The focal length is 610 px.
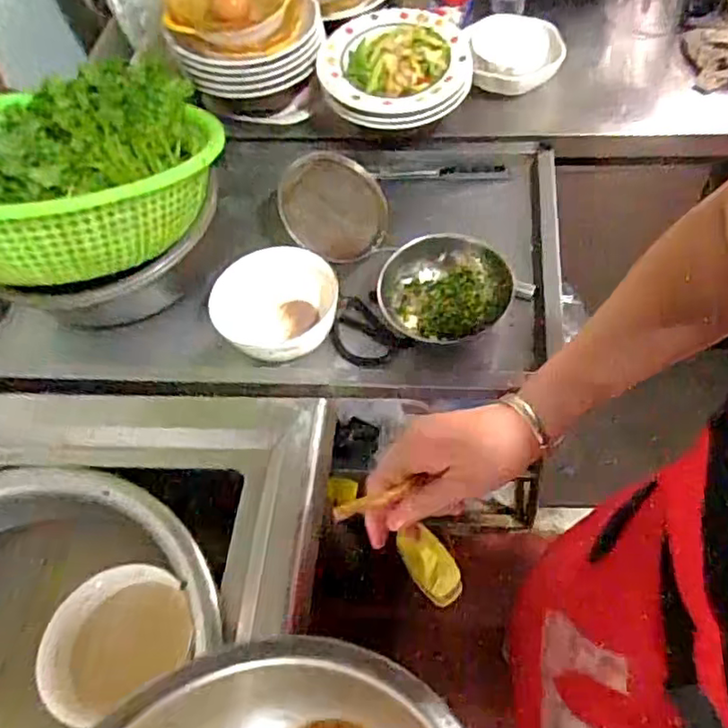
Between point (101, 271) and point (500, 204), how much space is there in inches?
21.09

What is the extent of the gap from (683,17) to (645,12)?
0.080 metres

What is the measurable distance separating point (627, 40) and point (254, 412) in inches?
36.49

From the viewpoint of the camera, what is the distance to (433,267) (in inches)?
31.35

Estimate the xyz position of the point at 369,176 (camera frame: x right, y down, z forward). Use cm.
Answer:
(1.7, -28.2, 90.3)

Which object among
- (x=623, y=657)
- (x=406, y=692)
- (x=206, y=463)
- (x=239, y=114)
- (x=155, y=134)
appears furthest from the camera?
(x=239, y=114)

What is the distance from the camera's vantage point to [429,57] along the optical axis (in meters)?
0.856

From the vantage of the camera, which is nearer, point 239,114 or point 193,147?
point 193,147

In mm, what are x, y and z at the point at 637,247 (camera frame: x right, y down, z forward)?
(489, -211, 1011)

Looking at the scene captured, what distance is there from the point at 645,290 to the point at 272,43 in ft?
2.314

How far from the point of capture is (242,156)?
3.326ft

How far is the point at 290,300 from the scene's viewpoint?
82.5cm

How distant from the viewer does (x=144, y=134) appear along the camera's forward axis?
85.0 cm

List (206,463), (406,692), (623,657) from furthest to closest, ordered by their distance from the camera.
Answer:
(206,463)
(406,692)
(623,657)

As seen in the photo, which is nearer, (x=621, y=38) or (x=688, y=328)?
(x=688, y=328)

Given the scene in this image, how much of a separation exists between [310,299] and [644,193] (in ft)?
1.948

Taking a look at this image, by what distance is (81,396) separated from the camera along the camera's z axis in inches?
31.21

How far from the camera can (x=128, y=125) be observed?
2.760 feet

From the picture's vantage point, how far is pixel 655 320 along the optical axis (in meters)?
0.397

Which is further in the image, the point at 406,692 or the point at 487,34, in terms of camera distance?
the point at 487,34

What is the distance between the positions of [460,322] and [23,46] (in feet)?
3.846

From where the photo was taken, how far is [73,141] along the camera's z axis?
0.844 meters

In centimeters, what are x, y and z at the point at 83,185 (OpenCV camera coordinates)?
(-33.5, -22.6, 81.3)
